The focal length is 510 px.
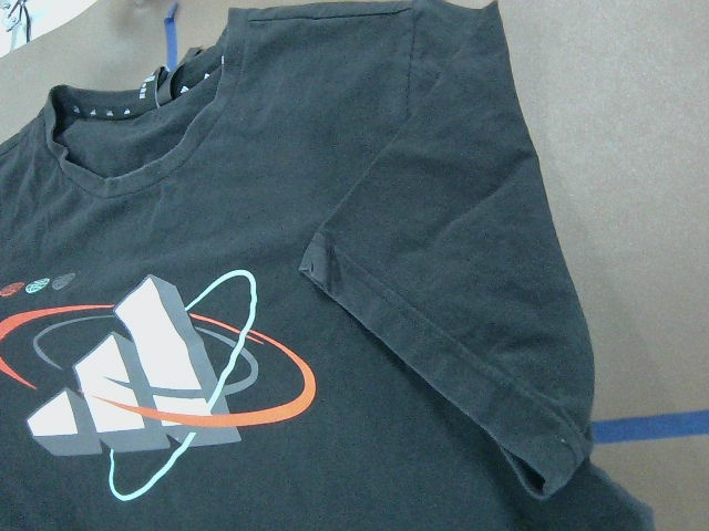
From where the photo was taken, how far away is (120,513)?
1.043 ft

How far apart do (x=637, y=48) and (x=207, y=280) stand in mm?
283

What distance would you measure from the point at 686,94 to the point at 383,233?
0.167 meters

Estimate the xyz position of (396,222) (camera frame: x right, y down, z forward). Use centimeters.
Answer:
(2.3, -2.3, 28.9)

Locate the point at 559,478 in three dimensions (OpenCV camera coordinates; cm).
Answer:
(8.1, 8.5, 20.2)

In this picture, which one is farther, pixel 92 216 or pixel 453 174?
pixel 92 216

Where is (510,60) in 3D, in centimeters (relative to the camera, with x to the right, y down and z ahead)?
(8.9, -11.8, 29.5)

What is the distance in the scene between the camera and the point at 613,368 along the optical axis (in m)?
0.236

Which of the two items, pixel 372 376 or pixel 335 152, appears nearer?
pixel 372 376

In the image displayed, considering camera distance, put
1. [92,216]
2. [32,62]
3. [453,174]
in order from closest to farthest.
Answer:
[453,174], [92,216], [32,62]

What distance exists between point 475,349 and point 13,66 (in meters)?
0.510

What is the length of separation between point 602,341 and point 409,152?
143 mm

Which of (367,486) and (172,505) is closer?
(367,486)

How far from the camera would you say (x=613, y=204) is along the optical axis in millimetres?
255

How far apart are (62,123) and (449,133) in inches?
13.03

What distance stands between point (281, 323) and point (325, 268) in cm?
4.3

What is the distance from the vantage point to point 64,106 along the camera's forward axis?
43.1 centimetres

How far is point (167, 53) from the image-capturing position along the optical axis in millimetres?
408

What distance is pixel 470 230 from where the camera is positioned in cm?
26.9

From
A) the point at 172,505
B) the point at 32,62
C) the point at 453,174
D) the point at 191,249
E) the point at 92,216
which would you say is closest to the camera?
the point at 453,174

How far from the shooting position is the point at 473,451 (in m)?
0.248

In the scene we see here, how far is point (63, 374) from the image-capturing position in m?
0.365

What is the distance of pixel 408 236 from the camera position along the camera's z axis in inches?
11.16
